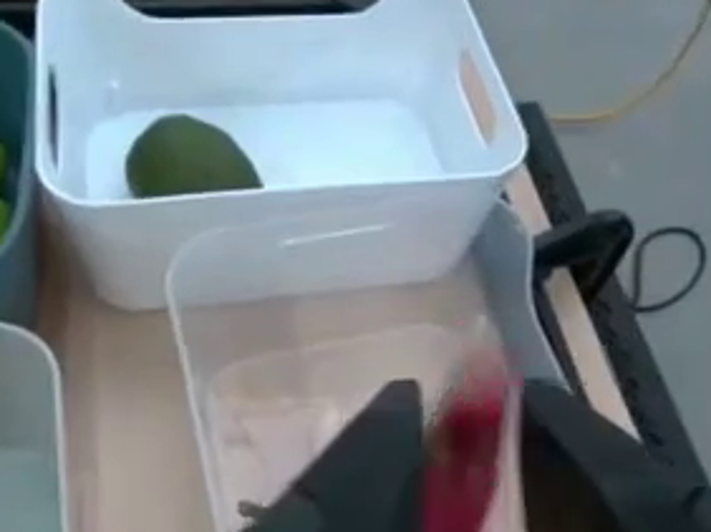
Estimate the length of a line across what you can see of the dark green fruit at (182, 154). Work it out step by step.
Real span ≈ 5.1 cm
Edge pixels: (128, 159), (241, 150)
Span in pixels = √((241 − 128)² + (159 − 150)²) = 113 px
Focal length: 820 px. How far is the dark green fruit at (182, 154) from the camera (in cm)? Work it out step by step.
Depth = focal length × real span / span in pixels = 820 × 5.1 / 113 = 37.0 cm
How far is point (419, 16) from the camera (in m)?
0.426
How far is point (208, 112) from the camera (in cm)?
44.0
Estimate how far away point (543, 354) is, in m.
0.357
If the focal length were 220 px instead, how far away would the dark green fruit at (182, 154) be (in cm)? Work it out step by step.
Depth = focal length × real span / span in pixels = 220 × 5.1 / 113 = 9.9 cm
